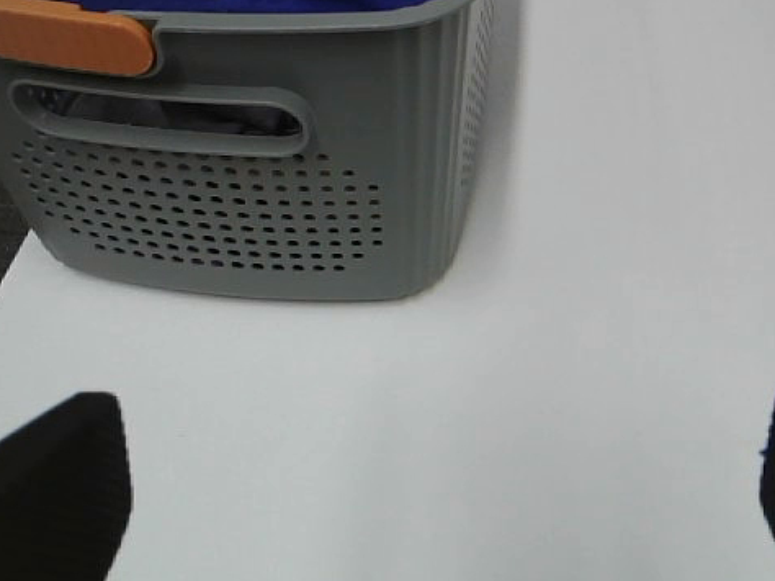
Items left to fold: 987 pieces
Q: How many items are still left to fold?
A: 987 pieces
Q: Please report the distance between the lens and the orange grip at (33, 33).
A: approximately 28.9 centimeters
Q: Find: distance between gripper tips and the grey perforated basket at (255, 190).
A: approximately 25.8 centimeters
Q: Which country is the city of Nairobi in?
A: Kenya
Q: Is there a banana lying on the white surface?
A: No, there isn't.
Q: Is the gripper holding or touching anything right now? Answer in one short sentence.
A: No, the gripper doesn't appear to be holding or touching anything.
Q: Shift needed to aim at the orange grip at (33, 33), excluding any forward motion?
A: 14.4 centimeters left; 3.6 centimeters up
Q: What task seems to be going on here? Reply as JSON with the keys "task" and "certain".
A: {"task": "possibly handling cloth or laundry on a white table", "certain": false}
